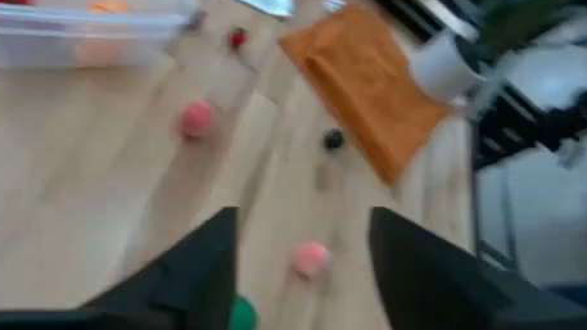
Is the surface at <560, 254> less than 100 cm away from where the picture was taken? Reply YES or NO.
NO
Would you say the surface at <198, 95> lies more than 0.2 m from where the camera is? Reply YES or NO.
YES
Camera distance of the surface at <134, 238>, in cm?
31.1 cm
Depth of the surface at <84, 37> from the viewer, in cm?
29.0 cm
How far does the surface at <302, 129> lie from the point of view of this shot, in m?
0.470 m
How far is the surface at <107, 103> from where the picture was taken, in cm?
34.1 cm
